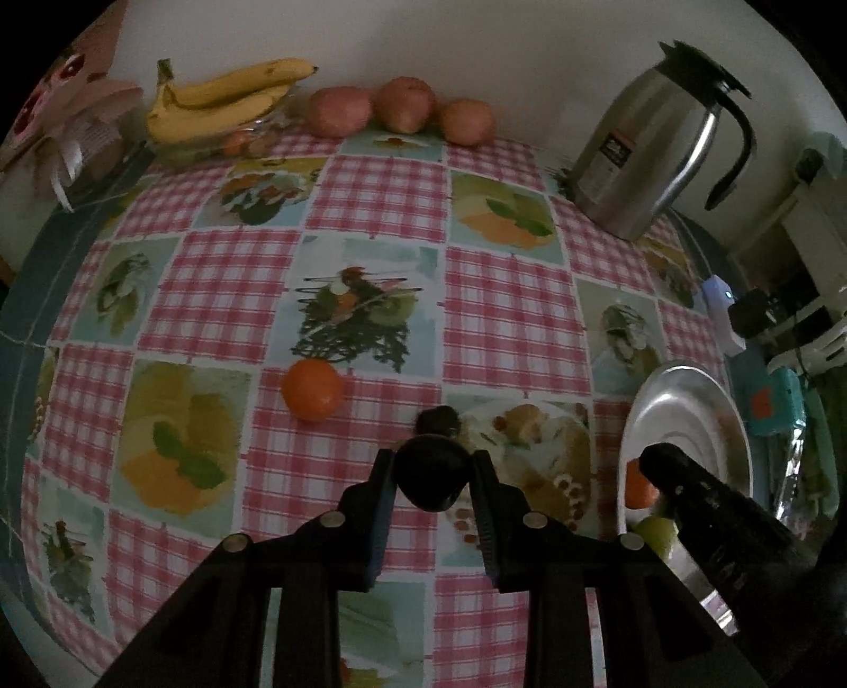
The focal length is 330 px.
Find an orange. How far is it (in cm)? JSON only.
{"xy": [313, 385], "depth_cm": 17.7}
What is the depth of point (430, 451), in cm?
11.2
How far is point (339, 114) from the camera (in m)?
0.274
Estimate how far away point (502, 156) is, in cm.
34.8
